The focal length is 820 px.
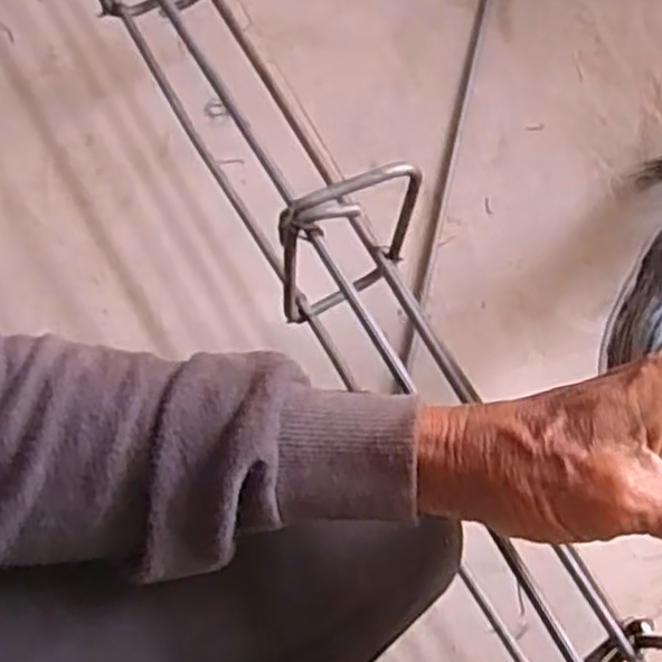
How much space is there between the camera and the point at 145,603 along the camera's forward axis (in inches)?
13.76

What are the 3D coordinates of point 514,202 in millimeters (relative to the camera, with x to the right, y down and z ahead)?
(151, -103, 648)

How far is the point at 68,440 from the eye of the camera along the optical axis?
1.005ft

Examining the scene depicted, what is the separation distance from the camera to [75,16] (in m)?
0.713

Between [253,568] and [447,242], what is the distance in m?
0.348

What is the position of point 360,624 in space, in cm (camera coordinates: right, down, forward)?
(1.7, 14.3, 40.3)

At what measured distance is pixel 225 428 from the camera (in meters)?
0.301

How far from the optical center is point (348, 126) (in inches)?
27.06

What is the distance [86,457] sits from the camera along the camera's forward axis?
0.307m

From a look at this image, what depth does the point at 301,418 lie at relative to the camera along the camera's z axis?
30.5 cm

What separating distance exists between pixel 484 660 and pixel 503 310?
0.253 m

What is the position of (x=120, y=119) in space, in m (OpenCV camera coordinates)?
(-0.164, -0.170, 0.685)

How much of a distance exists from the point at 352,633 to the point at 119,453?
0.545 feet

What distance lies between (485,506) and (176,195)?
17.41 inches

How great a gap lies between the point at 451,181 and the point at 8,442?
43.8cm

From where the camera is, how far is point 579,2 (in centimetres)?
68.7

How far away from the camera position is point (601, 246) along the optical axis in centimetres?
62.8
